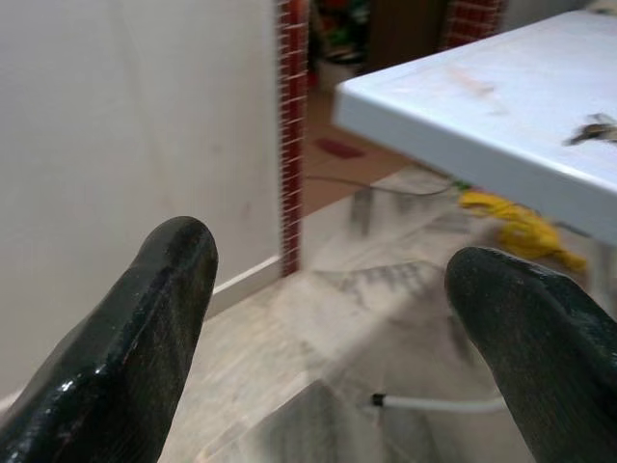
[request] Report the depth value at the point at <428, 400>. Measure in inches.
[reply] The depth is 33.8 inches.
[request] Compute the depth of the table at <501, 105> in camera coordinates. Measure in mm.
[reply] About 407 millimetres.
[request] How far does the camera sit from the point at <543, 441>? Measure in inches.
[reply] 2.8 inches or so.
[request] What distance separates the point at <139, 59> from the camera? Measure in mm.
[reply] The depth is 674 millimetres.
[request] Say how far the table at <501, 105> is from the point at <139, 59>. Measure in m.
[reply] Approximately 0.585 metres.
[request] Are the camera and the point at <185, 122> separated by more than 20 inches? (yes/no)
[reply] yes
